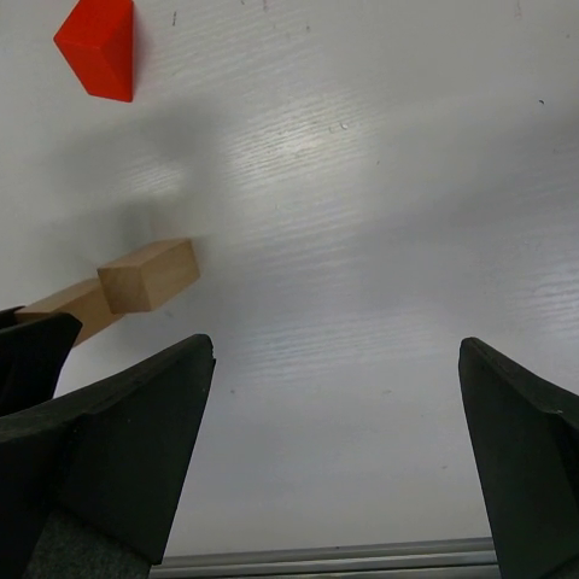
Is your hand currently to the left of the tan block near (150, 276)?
No
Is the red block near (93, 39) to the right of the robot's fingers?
No
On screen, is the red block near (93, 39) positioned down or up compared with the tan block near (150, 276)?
Up
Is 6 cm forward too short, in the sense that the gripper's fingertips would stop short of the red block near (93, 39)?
Yes
